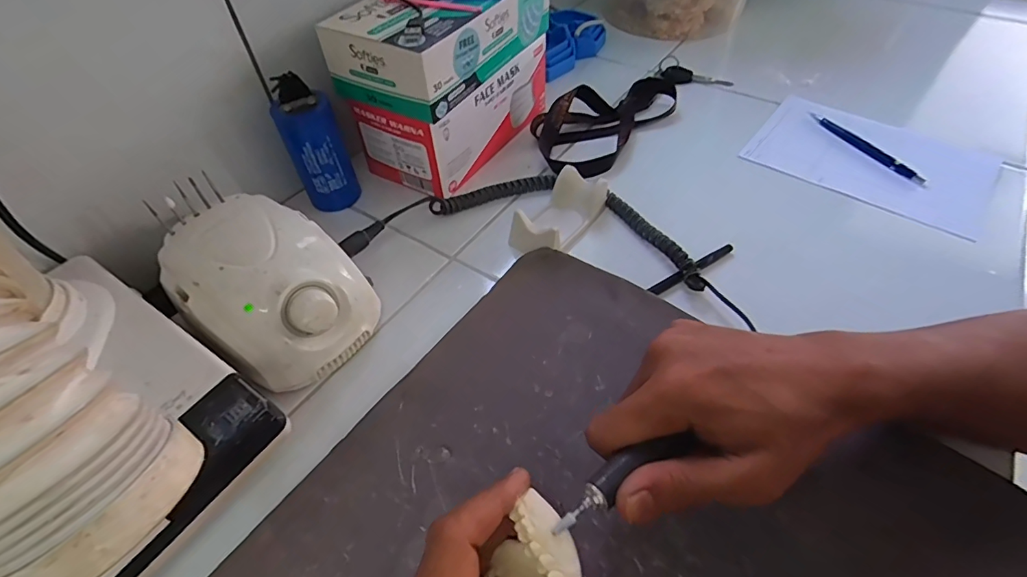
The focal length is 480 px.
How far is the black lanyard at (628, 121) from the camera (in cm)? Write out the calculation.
Edges: (549, 169), (691, 70)
Actual span ≈ 19.3 cm
Span in pixels = √((691 − 549)² + (169 − 70)²) = 173 px
Distance = focal length × actual span ÷ span in pixels = 480 × 19.3 ÷ 173 = 53.5 cm
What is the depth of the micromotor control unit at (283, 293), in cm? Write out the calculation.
Edges: (190, 214), (341, 365)
Actual span ≈ 15.7 cm
Span in pixels = √((341 − 190)² + (365 − 214)²) = 214 px
Distance = focal length × actual span ÷ span in pixels = 480 × 15.7 ÷ 214 = 35.2 cm
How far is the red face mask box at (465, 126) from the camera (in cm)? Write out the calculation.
Edges: (366, 158), (544, 99)
Actual span ≈ 19.9 cm
Span in pixels = √((544 − 366)² + (158 − 99)²) = 188 px
Distance = focal length × actual span ÷ span in pixels = 480 × 19.9 ÷ 188 = 50.8 cm
